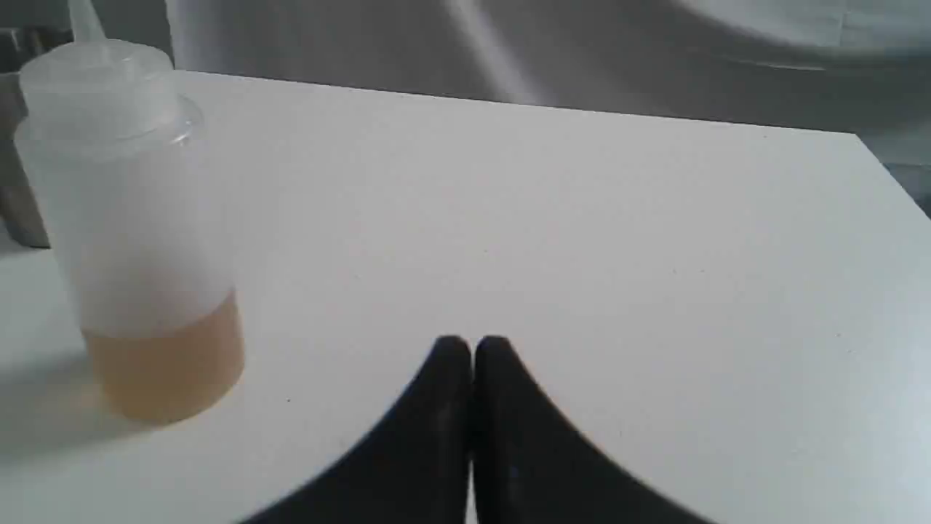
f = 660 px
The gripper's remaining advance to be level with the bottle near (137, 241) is 0.151 m.
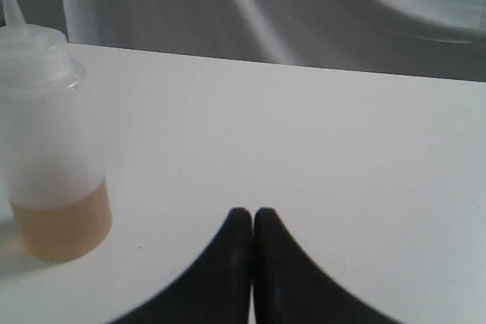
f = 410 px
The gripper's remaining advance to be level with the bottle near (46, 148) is 0.151 m.
